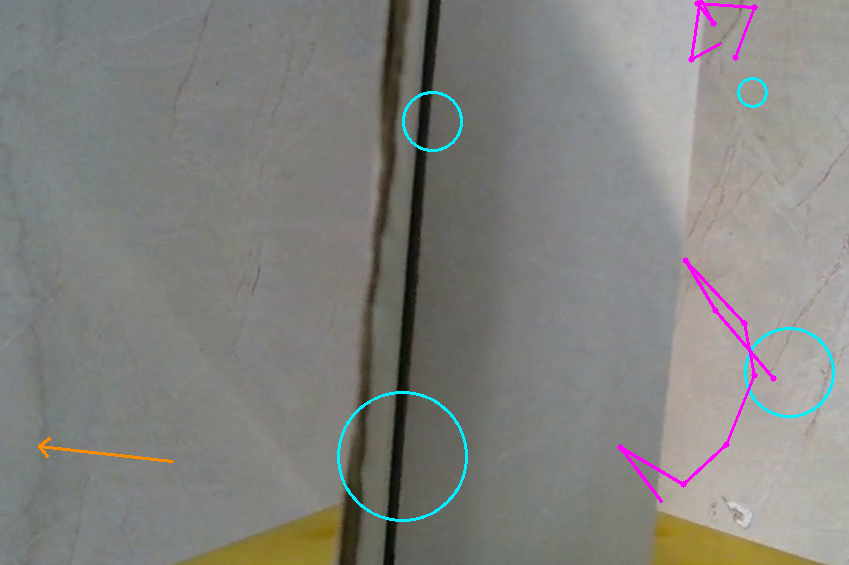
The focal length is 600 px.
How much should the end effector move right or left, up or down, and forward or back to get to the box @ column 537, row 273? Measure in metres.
You'd move 0.004 m to the right, 0.051 m up and 0.018 m back.
